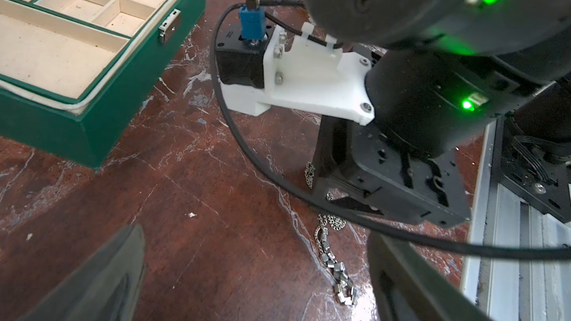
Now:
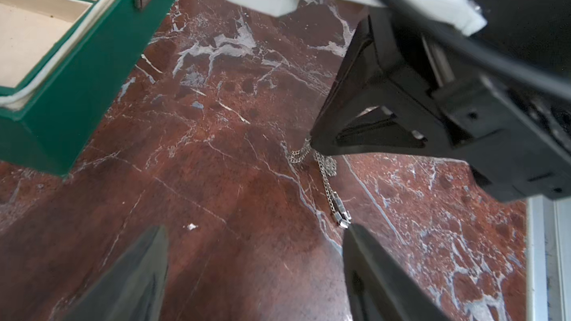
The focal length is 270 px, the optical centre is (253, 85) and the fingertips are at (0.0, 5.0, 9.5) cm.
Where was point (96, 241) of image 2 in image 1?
[119, 219]
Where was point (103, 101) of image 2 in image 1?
[129, 113]
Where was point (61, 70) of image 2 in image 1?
[107, 88]
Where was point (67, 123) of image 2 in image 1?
[105, 127]
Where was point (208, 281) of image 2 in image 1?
[201, 257]
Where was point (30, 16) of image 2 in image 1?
[80, 45]
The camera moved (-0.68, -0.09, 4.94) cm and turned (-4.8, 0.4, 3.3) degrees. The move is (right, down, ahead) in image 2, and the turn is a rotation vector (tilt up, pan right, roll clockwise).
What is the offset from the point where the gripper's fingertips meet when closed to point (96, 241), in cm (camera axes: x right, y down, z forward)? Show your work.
Same point in image 1: (119, 219)
Lens distortion: small
With the camera's turn undone = (119, 219) rotated by (4.8, -0.4, -3.3) degrees = (129, 199)
Parallax in y = 199 - 241 = -42 px
Pixels from centre = 199 - 85 = 114 px
Depth = (focal length · move down - pixels from centre · move ahead) / parallax = (270 · (-0.09) - 114 · 4.94) / (-42) = (-24.3 - 563.16) / (-42) = -587.46 / (-42) = 14.0 cm
Right of the camera ≈ -8.2 cm
Down from the camera ≈ 7.6 cm
From the fingertips = (right, down, depth) - fingertips = (-8.2, 7.6, 14.0) - (0.0, 5.0, 9.5) = (-8.2, 2.6, 4.5) cm
Would the fingertips close on that exact spot? no
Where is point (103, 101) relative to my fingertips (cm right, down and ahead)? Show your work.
Same point in image 1: (129, 113)
Lens distortion: small
With the camera's turn undone = (129, 113) rotated by (4.8, -0.4, -3.3) degrees = (129, 97)
Parallax in x = 129 - 103 = 26 px
Pixels from centre = 129 - 253 = -124 px
Depth = (focal length · move right - pixels from centre · move ahead) / parallax = (270 · (-0.68) - (-124) · 4.94) / 26 = (-183.6 - (-612.56)) / 26 = 428.96 / 26 = 16.5 cm
Right of the camera = (x - centre x) · depth / focal length = (103 - 253) · 16.5 / 270 = -9.2 cm
Down from the camera = (y - centre y) · depth / focal length = (101 - 85) · 16.5 / 270 = 1.0 cm
From the fingertips = (right, down, depth) - fingertips = (-9.2, 1.0, 16.5) - (0.0, 5.0, 9.5) = (-9.2, -4.0, 7.0) cm
Would the fingertips close on that exact spot? no
